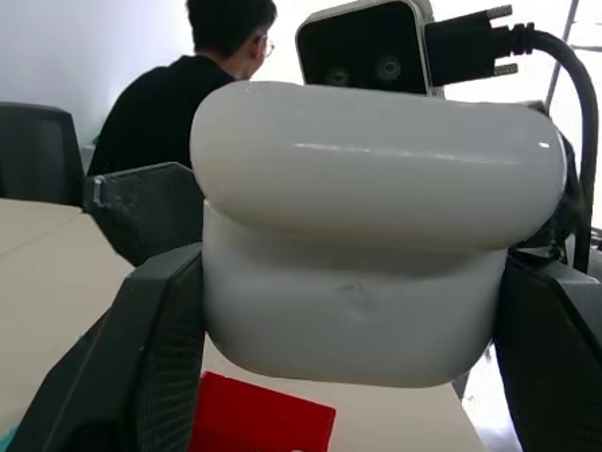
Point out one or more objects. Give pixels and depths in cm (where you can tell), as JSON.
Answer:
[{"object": "white case", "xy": [371, 234], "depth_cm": 7.8}, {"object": "shallow red tray", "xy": [244, 441], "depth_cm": 28.9}, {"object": "seated person", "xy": [183, 92]}]

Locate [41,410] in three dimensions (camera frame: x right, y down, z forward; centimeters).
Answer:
(-3.1, 2.2, 6.2)

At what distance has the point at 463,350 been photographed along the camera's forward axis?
8.6 cm

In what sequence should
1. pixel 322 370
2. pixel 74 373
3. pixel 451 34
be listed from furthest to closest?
pixel 451 34 > pixel 322 370 > pixel 74 373

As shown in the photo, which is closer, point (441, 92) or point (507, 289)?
point (507, 289)

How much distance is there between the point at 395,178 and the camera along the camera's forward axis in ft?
0.243

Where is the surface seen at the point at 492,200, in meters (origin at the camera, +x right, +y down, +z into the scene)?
(0.027, -0.004, 0.074)

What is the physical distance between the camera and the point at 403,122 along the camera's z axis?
0.248ft

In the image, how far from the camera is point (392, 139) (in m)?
0.074

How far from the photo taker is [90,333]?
0.069 metres

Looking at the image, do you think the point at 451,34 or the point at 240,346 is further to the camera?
the point at 451,34

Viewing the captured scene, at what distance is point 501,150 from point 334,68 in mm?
119

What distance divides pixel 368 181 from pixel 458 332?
0.100 ft

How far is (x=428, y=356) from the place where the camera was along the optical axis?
3.39 inches

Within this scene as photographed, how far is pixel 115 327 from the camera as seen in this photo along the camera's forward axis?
0.227 feet

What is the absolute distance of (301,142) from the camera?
0.241 ft

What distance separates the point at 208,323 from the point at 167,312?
0.019 metres

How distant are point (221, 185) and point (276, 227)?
10 mm
